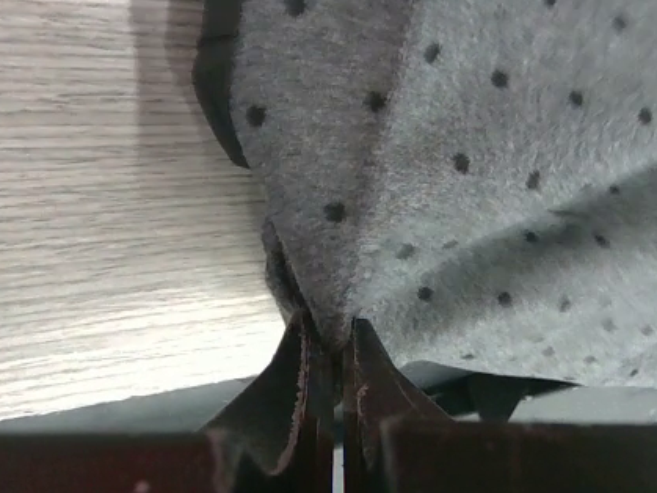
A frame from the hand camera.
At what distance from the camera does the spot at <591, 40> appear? 16.5 centimeters
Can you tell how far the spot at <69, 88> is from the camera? 12.7 centimeters
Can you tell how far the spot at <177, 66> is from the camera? 13.5 centimeters
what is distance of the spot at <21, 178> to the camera 13.2 centimeters
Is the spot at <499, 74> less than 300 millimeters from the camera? Yes
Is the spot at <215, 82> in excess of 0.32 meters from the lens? No
